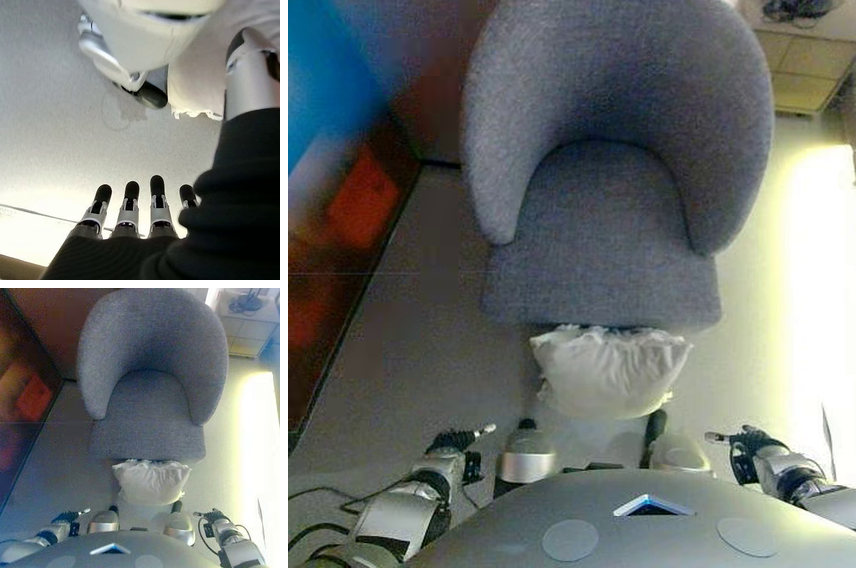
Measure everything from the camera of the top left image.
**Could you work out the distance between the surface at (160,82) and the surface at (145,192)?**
Just about 37.9 cm.

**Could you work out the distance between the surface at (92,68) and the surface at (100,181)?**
Just about 36.9 cm.

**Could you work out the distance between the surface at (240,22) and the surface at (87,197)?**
Just about 62.8 cm.

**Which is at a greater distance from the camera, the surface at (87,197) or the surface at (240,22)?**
It's the surface at (87,197).

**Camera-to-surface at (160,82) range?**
Approximately 56.4 cm.

